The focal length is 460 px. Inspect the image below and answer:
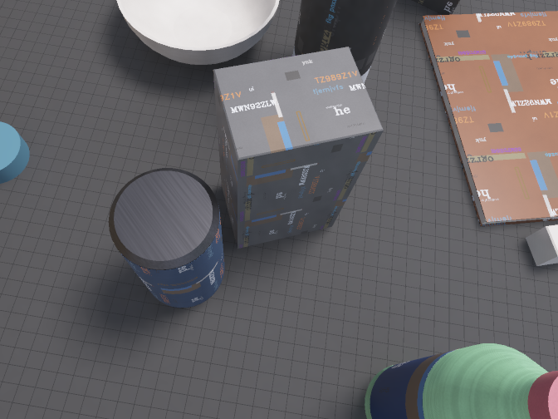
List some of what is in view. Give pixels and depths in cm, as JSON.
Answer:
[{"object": "can", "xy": [170, 235], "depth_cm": 26.6}, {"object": "box", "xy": [291, 141], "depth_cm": 25.7}, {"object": "block", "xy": [555, 244], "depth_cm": 38.6}]

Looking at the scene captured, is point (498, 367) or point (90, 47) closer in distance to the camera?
point (498, 367)

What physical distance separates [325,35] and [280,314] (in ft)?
0.756

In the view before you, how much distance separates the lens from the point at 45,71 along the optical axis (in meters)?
0.448

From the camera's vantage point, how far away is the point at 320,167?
0.288 m

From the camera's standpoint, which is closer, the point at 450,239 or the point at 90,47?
the point at 450,239

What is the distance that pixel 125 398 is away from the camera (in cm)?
34.1

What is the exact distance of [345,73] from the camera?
0.278 metres

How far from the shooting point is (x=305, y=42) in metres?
0.400

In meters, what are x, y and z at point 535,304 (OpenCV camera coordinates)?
(0.219, 0.081, 0.397)

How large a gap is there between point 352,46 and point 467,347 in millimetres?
252

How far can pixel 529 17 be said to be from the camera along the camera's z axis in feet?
1.684

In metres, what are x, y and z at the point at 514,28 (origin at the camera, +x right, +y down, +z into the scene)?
(0.256, -0.196, 0.505)

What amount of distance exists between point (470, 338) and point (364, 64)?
251mm

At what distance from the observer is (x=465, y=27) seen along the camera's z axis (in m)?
0.500

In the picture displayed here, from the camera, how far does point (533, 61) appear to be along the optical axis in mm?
489

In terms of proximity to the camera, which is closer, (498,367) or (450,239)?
(498,367)

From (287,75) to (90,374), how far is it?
0.263 meters
